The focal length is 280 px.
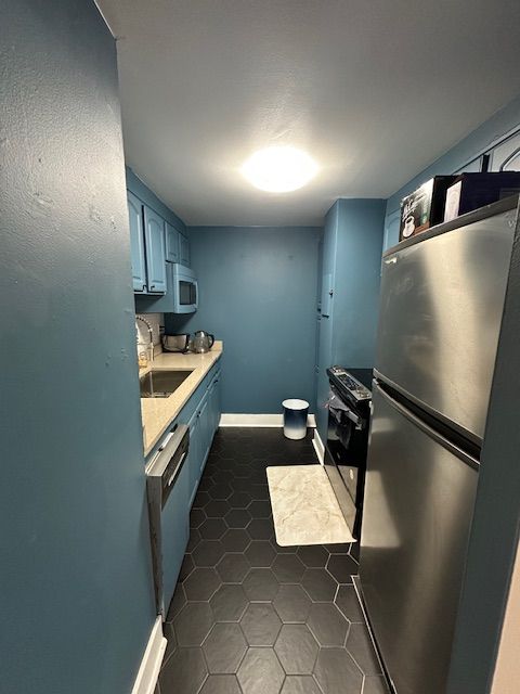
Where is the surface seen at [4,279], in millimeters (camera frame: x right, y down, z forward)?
(-439, -117, 490)

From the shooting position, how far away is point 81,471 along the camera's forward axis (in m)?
0.71

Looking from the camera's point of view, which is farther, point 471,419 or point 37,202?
point 471,419

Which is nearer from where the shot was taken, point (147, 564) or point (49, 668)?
point (49, 668)

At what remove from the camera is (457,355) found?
29.1 inches

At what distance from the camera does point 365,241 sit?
2389mm

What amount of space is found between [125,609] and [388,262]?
5.24 feet

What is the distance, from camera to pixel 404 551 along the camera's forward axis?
99 centimetres

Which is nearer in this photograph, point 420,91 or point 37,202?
point 37,202

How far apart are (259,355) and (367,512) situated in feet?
7.49

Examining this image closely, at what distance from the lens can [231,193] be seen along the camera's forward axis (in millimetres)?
2217

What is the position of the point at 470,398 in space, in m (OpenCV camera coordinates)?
(0.52, 0.13, 0.70)

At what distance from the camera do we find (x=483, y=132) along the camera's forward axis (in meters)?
1.30

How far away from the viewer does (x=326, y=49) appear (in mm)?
925

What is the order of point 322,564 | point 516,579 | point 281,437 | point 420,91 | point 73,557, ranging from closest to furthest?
point 516,579
point 73,557
point 420,91
point 322,564
point 281,437

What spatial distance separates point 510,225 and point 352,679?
1.71 metres

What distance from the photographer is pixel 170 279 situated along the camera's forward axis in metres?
2.51

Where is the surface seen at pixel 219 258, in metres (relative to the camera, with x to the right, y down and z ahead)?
(-0.47, -1.02, 3.30)

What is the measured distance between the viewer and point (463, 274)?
0.73 m

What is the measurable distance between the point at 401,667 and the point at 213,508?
1.40 meters

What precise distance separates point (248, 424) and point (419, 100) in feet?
10.4

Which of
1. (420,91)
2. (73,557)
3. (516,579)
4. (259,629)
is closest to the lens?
(516,579)

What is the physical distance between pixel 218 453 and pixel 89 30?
284 centimetres
